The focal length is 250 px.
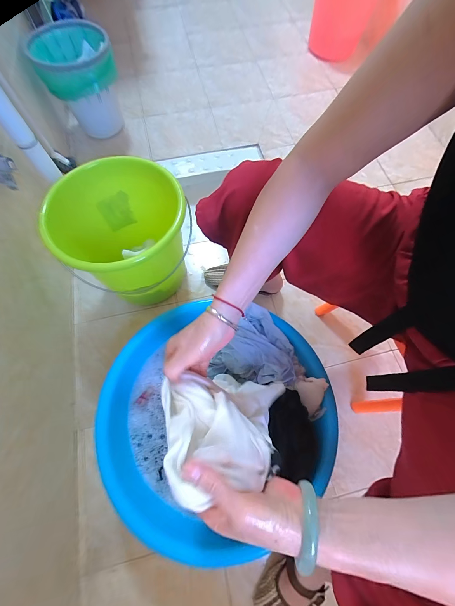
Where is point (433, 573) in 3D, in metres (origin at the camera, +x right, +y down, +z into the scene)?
(0.160, 0.209, 0.194)

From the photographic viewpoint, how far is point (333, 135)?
25.4 centimetres

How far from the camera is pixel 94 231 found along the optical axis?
740 millimetres

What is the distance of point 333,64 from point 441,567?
1.76 meters

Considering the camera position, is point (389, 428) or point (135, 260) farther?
point (389, 428)

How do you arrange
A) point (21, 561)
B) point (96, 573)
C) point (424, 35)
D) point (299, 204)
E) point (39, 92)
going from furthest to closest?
point (39, 92), point (96, 573), point (21, 561), point (299, 204), point (424, 35)

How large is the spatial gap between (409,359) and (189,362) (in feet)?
1.24

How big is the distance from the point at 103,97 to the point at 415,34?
1.04 metres

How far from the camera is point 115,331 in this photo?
765mm

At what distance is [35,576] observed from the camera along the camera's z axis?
1.490 feet

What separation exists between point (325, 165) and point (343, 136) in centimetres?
2.9

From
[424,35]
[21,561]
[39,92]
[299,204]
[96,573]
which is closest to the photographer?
[424,35]

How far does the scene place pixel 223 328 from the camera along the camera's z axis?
12.53 inches

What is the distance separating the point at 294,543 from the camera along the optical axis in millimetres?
211

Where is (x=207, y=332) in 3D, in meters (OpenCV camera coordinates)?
(-0.025, 0.037, 0.310)

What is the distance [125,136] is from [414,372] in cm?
122.6

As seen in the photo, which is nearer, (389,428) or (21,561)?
(21,561)

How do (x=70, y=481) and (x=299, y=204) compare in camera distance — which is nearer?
(x=299, y=204)

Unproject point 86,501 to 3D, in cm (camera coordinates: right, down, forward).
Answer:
(-34.0, 48.1, 60.7)

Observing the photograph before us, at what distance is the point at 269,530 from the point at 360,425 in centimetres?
58.2

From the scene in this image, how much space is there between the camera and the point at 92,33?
0.81 meters

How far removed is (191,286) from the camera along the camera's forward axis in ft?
2.69

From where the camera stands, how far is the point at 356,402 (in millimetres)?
675
